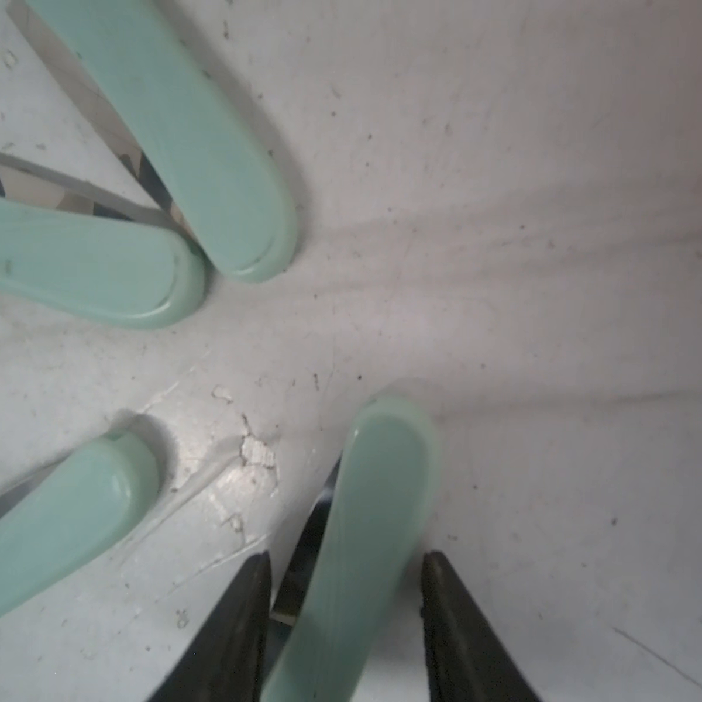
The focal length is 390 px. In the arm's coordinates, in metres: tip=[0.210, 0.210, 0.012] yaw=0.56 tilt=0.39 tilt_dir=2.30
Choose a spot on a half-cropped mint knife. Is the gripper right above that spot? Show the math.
Half-cropped mint knife: pixel (385, 474)
Going straight down, the gripper lands at: (348, 575)
Offset right in the picture ≈ 0.009 m
Offset up in the picture ≈ 0.025 m
Picture right, in the arm's axes = (cos(yaw), sin(yaw)) = (cos(0.56), sin(0.56)) = (0.847, 0.531)
Picture up, in the arm's axes = (-sin(yaw), cos(yaw)) = (-0.531, 0.847)
Move = offset right × picture right + offset up × picture up = 0.009 × (0.847, 0.531) + 0.025 × (-0.531, 0.847) = (-0.006, 0.026) m
Target = tip + move = (0.210, 0.210) + (-0.006, 0.026) = (0.204, 0.236) m
Length of the move = √((-0.006)² + 0.026²) = 0.027 m
Lined up (within 0.02 m)? 0.027 ≥ 0.02, so no
